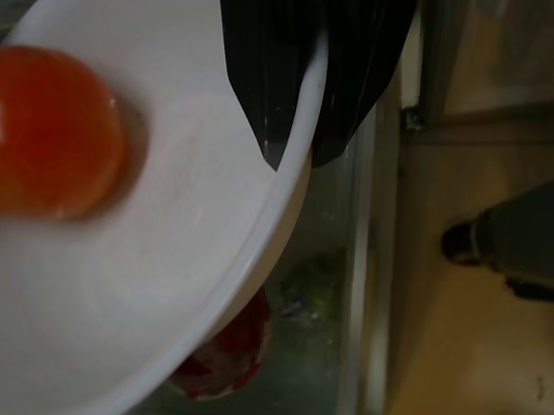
- Which one's further back, the white plate seen at (x=150, y=263) or the red tomato seen at (x=37, y=133)? Return JSON.
- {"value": "white plate"}
- Is the spot at pixel (x=357, y=19) nearer to the point the photo was taken from than the spot at pixel (x=160, y=107)? Return JSON.
- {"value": true}
- Guess how far the spot at pixel (x=267, y=106) is from the lens. Use cm. Return JSON.
- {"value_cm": 7.3}
- Estimate how far from the lens the spot at pixel (x=160, y=369) is. Use cm. Return JSON.
- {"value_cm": 7.1}
- Along the viewing direction, how far away is the spot at pixel (x=169, y=232)? Use cm. Return JSON.
- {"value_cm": 13.6}
- Estimate the camera's range to the spot at pixel (x=36, y=294). Use cm. Return JSON.
- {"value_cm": 13.9}
